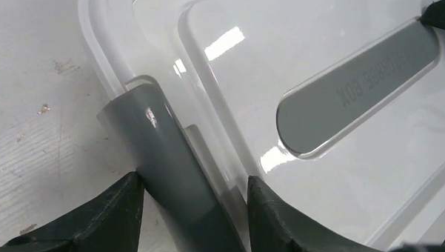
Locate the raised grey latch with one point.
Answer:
(180, 186)

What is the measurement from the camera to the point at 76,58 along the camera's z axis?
263 mm

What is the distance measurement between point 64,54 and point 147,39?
16.3 cm

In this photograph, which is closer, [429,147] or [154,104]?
[154,104]

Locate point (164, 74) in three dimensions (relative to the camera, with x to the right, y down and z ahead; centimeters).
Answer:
(-2.3, -2.1, 13.0)

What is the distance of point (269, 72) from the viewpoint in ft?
0.524

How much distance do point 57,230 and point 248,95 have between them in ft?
0.330

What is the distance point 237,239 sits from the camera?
0.135 meters

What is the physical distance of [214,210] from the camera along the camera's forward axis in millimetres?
129

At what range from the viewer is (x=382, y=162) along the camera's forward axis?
19.1 cm

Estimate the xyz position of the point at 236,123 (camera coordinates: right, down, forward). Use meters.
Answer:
(0.006, -0.001, 0.146)

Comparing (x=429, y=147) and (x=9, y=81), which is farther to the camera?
(x=9, y=81)

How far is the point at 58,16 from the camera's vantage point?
10.24 inches

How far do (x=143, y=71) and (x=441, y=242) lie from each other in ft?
1.733

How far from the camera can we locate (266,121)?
0.507 ft

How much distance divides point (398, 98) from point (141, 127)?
0.544 feet

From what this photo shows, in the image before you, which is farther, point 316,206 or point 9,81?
point 9,81

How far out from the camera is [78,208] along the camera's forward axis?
95 millimetres
